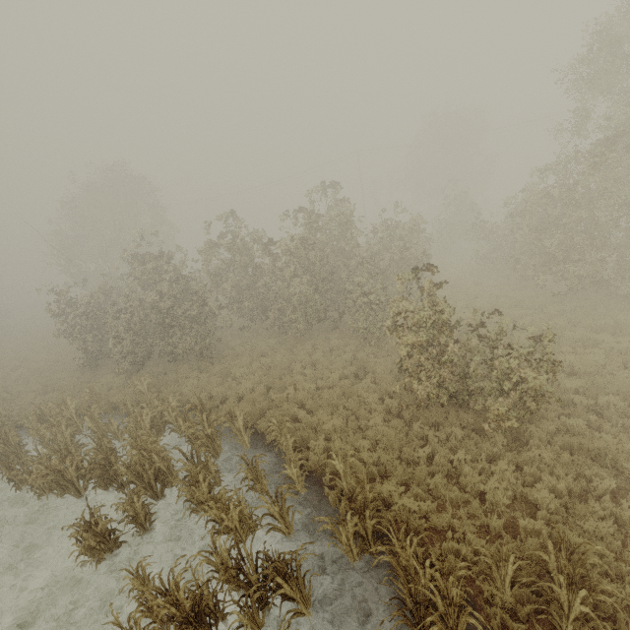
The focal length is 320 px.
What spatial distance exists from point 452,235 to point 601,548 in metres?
26.9

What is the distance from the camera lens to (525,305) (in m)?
15.3

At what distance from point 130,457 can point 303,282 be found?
9.86 metres

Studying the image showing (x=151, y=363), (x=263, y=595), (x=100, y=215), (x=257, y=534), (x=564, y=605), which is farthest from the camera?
(x=100, y=215)

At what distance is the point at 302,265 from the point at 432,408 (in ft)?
29.6

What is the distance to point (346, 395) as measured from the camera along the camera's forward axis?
11.7m

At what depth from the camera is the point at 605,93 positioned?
12766 mm

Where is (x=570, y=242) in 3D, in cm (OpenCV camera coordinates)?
(1113, -315, 1373)

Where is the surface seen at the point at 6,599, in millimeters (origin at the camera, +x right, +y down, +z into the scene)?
(-7505, 6930, 7660)

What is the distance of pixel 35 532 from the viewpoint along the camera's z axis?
30.4ft

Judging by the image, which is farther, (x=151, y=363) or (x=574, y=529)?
(x=151, y=363)

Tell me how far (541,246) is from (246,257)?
47.5 ft

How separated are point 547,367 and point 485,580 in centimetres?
455

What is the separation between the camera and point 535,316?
14.4 meters

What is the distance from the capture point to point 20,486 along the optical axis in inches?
416

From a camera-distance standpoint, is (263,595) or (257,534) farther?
(257,534)

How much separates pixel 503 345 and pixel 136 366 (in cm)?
1742

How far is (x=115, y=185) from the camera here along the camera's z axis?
2984 cm

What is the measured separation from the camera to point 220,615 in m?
5.89

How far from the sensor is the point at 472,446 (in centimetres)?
798

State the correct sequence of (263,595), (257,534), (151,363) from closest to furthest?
(263,595), (257,534), (151,363)

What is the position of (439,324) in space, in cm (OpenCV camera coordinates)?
(335, 25, 848)
